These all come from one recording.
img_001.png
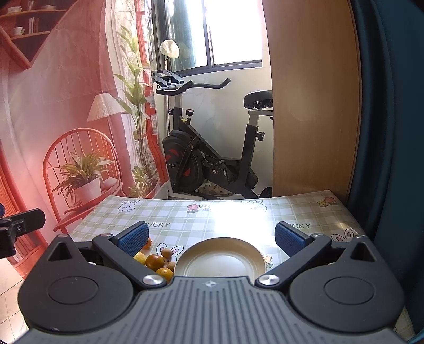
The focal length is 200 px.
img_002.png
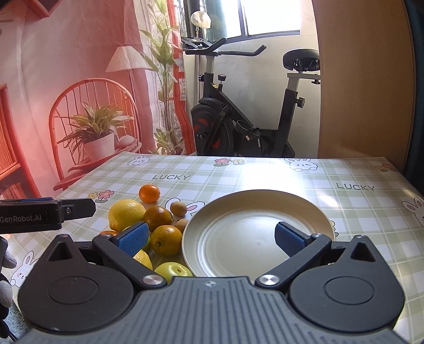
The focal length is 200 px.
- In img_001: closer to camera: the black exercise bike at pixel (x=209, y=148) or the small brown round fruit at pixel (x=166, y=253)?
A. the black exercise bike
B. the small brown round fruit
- B
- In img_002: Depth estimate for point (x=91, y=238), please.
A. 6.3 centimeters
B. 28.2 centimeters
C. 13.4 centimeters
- B
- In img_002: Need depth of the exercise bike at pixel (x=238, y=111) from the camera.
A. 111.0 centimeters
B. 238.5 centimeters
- A
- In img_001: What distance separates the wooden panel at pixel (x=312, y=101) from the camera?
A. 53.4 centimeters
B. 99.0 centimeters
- A
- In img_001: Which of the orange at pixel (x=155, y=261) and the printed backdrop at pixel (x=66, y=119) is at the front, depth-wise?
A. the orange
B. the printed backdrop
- A
